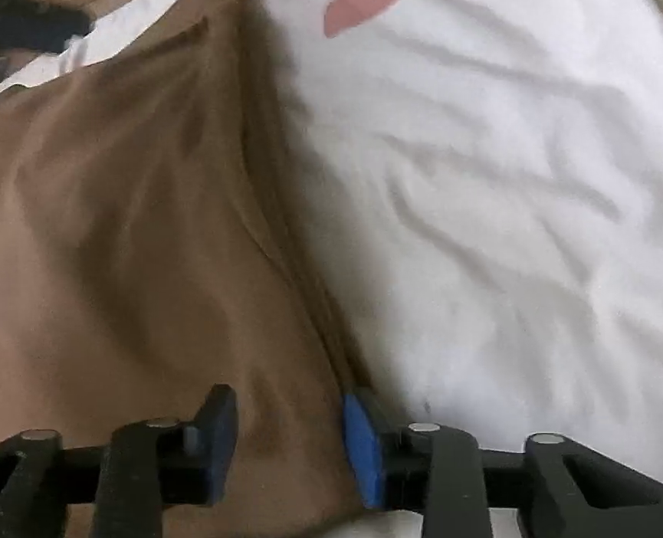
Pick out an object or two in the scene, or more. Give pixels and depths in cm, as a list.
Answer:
- brown garment [119,236]: 26.2 cm
- white bedspread [533,175]: 19.5 cm

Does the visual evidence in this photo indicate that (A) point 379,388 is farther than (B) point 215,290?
No

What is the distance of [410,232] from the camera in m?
0.21

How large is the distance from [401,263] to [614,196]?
8.0cm

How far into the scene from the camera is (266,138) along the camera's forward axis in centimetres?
25.4

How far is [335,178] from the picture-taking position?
23.8cm

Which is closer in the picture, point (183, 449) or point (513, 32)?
point (183, 449)

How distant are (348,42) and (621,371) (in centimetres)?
20.3

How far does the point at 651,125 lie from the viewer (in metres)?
0.17

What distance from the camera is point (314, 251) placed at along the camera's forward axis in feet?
0.74

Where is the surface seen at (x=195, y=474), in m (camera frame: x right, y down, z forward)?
(-0.023, 0.035, 0.090)

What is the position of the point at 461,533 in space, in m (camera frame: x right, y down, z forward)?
(0.016, 0.032, 0.064)

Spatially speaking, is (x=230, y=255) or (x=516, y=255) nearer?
(x=516, y=255)

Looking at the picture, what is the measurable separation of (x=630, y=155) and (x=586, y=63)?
0.158ft

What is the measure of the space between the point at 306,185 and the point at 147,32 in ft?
0.61

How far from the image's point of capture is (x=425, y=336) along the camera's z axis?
18.8 centimetres

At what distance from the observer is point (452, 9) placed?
24.9 cm

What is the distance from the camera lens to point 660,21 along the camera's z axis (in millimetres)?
171
